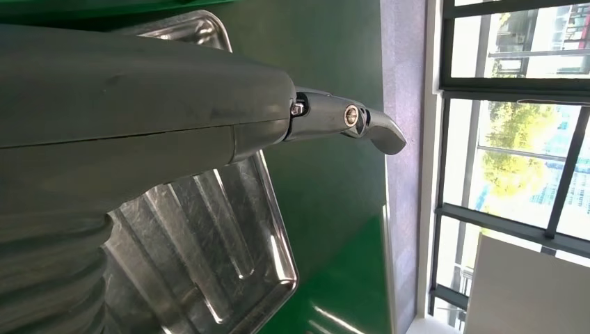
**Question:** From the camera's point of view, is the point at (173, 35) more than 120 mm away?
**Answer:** Yes.

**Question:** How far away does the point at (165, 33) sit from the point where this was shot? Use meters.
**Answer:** About 0.226 m.

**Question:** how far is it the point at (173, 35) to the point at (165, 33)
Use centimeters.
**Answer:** Close to 0.6 cm.

